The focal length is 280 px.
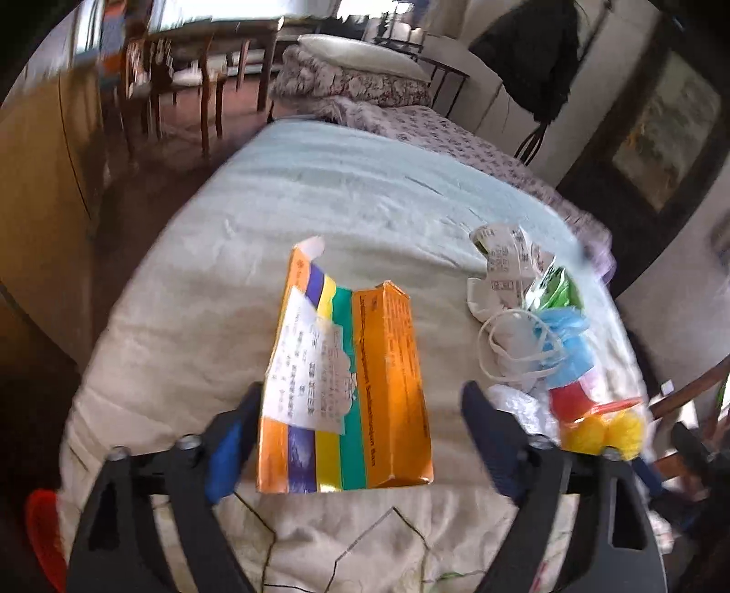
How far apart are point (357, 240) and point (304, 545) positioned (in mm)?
185

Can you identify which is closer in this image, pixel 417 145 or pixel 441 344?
pixel 441 344

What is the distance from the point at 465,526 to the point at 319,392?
0.103 m

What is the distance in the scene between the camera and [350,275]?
0.174m

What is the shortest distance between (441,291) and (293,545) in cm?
17.2

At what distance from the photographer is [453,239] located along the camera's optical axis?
0.230m

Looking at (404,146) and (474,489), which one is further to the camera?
(404,146)

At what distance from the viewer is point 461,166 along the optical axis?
0.328m

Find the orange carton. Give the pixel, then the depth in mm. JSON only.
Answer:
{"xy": [347, 392], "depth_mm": 104}

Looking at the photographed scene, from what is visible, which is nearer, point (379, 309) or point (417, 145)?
point (379, 309)

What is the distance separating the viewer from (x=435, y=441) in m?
0.128

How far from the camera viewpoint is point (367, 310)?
12.1 cm

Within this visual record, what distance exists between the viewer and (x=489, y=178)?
0.335m

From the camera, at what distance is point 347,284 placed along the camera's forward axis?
0.170 metres

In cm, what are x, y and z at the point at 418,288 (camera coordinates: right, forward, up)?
(3.4, 18.3, 1.4)

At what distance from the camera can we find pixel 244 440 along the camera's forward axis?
80 mm

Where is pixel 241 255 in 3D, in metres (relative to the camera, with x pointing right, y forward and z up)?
(-0.078, 0.162, 0.034)

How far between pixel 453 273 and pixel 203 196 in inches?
8.34
